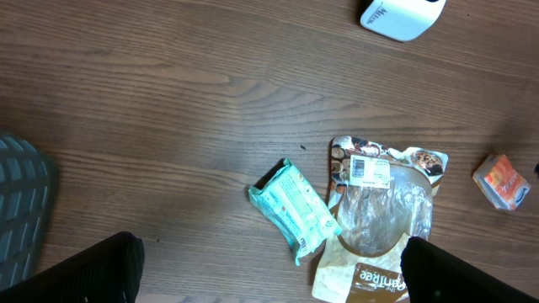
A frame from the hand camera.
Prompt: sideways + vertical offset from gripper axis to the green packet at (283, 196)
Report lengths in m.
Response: Move 0.016 meters right and 0.125 meters down.

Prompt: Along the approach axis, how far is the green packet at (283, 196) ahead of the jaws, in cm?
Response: I'd say 20.7 centimeters.

